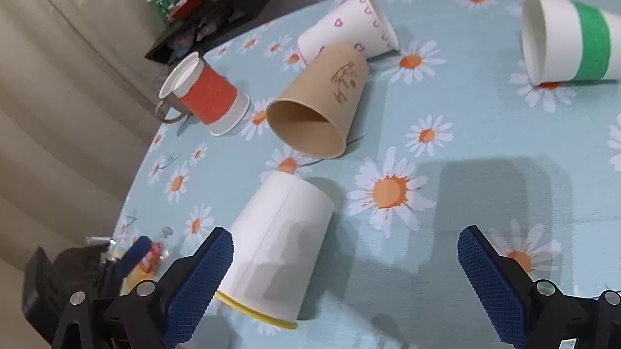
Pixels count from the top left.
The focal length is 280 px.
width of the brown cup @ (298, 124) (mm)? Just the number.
57
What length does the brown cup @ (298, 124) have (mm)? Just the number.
101
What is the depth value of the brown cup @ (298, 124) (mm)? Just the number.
257
